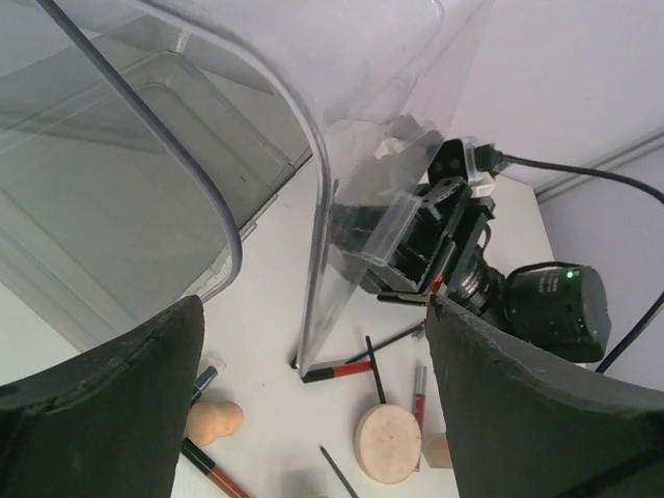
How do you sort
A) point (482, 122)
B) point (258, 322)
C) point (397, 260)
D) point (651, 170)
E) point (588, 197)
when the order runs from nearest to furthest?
point (397, 260), point (258, 322), point (482, 122), point (651, 170), point (588, 197)

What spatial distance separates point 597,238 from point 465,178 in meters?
0.74

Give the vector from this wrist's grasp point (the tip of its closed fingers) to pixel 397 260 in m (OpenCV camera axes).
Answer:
(0.051, -0.010, 0.162)

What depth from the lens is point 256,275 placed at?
0.52 metres

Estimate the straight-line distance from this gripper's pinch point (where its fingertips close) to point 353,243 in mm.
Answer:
141

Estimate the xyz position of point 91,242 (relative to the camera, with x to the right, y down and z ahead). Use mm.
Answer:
(-159, -4, 288)

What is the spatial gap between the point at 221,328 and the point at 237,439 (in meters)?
0.11

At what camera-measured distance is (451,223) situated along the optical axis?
32.9 cm

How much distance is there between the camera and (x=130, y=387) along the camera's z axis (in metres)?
0.09

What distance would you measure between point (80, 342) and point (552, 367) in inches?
15.54

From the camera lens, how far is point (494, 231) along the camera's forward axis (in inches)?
33.72

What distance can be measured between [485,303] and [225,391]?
0.883 ft

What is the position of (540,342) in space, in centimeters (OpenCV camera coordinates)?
(15.6, 7.1, 33.8)

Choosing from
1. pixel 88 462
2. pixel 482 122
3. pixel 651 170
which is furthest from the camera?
pixel 651 170

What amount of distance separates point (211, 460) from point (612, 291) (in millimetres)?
859

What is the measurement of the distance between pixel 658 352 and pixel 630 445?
989 mm

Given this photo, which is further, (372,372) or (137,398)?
(372,372)

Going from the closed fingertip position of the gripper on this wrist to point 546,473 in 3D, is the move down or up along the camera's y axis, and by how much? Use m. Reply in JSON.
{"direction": "down", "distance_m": 0.018}

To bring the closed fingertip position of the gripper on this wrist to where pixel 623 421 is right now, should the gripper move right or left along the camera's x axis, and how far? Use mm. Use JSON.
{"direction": "right", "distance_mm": 40}

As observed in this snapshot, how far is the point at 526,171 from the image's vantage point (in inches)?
37.88

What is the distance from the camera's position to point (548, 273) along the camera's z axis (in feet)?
1.10

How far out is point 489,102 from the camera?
0.72 m

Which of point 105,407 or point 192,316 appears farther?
point 192,316

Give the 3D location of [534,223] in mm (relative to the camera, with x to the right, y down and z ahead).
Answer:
(434, -54, 966)

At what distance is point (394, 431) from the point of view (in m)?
0.53

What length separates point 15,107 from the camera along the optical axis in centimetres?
28.0

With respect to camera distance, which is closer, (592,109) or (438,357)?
(438,357)
